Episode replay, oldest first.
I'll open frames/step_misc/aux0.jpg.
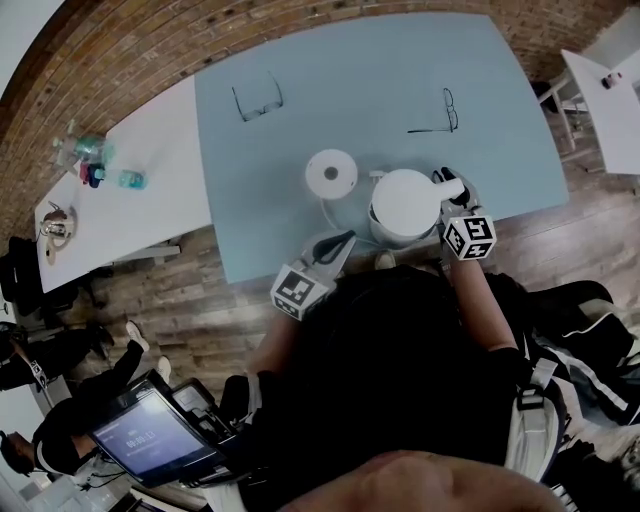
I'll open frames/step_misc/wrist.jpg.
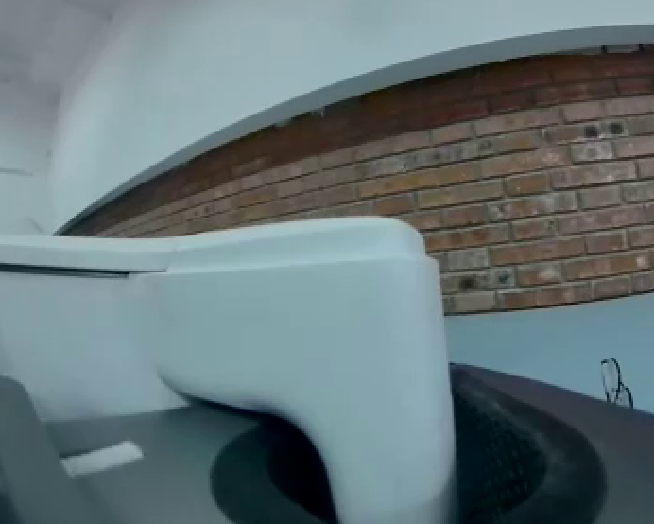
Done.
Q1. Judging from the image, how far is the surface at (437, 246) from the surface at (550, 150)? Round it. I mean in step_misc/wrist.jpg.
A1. I'd say 40 centimeters.

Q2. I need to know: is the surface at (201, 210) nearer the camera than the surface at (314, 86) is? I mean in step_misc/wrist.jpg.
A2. No.

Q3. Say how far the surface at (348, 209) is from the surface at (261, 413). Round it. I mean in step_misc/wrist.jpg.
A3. Approximately 80 centimeters.

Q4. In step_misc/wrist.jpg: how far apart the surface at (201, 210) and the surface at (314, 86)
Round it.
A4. They're about 76 centimeters apart.

